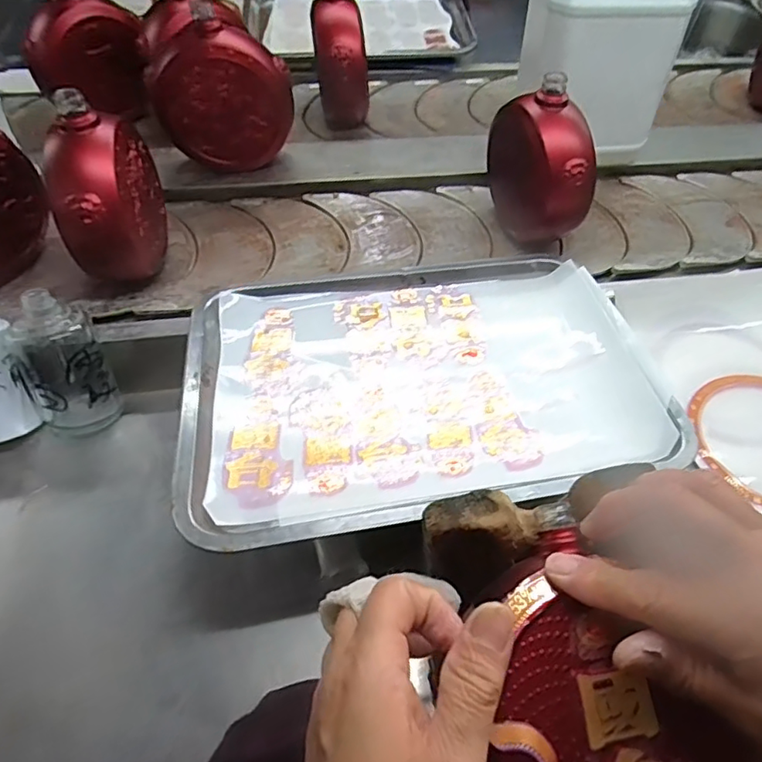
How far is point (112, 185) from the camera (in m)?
0.471
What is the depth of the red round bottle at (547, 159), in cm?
57.2
